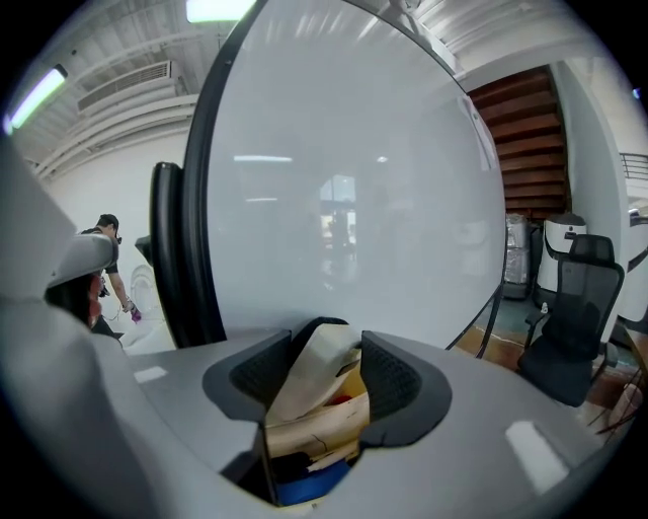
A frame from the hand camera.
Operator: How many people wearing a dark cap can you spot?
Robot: Just one
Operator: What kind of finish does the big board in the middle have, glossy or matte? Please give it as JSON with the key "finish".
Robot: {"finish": "glossy"}
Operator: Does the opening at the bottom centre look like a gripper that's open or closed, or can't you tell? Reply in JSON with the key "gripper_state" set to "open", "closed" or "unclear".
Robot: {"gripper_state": "unclear"}
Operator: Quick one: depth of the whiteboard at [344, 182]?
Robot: 12.7 centimeters
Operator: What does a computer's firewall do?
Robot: Blocks unwanted network traffic
